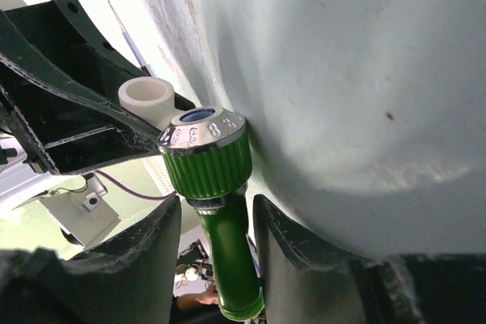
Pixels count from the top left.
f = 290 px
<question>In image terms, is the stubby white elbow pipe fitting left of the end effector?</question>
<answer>Yes.</answer>
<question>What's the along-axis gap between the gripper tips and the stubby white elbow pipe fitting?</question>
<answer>Approx. 68mm.</answer>
